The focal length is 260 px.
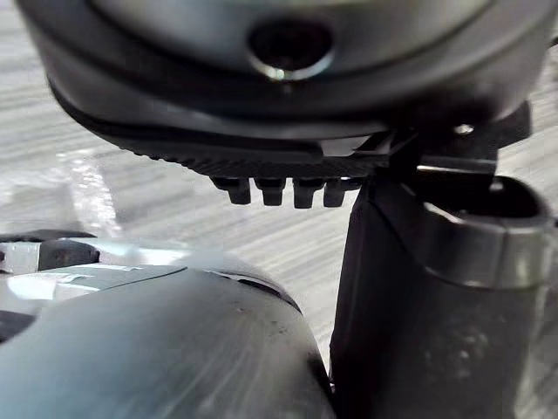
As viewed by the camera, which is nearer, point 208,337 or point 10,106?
point 208,337

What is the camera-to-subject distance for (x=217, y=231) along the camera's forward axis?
61.6 centimetres

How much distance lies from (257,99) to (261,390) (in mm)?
69

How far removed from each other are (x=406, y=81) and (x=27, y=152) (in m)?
0.712

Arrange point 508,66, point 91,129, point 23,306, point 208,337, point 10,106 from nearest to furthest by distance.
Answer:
point 508,66 → point 91,129 → point 208,337 → point 23,306 → point 10,106

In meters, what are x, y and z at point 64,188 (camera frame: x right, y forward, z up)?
(-0.447, 0.519, 0.069)

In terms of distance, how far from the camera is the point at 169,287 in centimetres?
12.2

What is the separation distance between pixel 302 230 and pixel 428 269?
64.5 centimetres

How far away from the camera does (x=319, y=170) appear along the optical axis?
7.9 centimetres

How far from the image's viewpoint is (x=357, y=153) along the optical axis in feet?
0.206

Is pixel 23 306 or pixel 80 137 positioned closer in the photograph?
pixel 23 306

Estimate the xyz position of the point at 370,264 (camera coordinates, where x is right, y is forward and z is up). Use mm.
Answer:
(19, 61, -10)

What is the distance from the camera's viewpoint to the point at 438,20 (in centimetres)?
3.6

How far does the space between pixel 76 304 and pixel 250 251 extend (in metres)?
0.538

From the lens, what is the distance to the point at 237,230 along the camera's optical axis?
632 mm

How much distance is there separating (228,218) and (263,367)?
574mm

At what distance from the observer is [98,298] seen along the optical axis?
10.9cm

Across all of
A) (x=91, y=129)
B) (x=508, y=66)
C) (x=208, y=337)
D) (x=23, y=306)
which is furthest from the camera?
(x=23, y=306)

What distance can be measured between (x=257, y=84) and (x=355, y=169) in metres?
0.038

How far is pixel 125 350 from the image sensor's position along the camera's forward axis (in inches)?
2.86

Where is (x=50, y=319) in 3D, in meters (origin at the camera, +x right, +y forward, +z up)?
(-0.084, 0.091, -0.034)

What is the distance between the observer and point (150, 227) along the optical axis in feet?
1.865

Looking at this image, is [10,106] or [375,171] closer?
[375,171]
